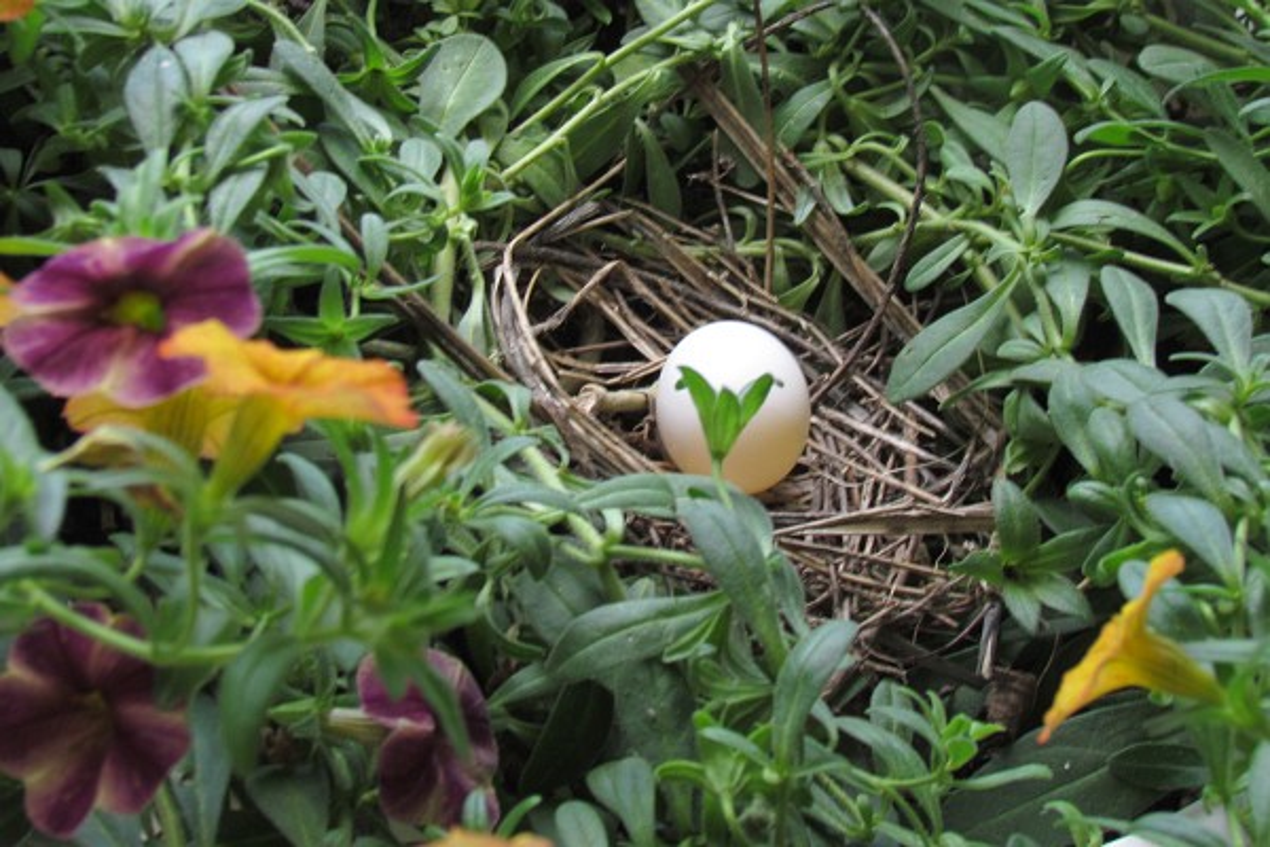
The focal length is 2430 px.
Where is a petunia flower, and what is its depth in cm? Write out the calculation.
Position in the image: (282, 392)
Edges: (159, 352), (409, 403)
Apparent size = √((409 - 159)² + (403 - 352)²) = 255 px
True size ≈ 2.8 cm
Depth = focal length · true size / apparent size = 2430 · 2.8 / 255 = 26.7 cm
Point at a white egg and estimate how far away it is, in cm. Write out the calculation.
Position in the image: (735, 371)
Edges: (699, 329), (775, 483)
Apparent size = √((775 - 699)² + (483 - 329)²) = 172 px
True size ≈ 3.0 cm
Depth = focal length · true size / apparent size = 2430 · 3.0 / 172 = 42.4 cm
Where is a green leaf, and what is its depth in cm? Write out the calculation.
Position in the image: (625, 634)
Edges: (547, 663), (722, 598)
Apparent size = √((722 - 547)² + (663 - 598)²) = 187 px
True size ≈ 2.6 cm
Depth = focal length · true size / apparent size = 2430 · 2.6 / 187 = 33.8 cm
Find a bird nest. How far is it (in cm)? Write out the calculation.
Position in the image: (849, 460)
Edges: (506, 244), (981, 596)
Apparent size = √((981 - 506)² + (596 - 244)²) = 591 px
True size ≈ 10.7 cm
Depth = focal length · true size / apparent size = 2430 · 10.7 / 591 = 44.0 cm
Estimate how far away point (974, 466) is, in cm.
42.8
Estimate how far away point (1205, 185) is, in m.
0.441
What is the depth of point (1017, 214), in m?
0.423
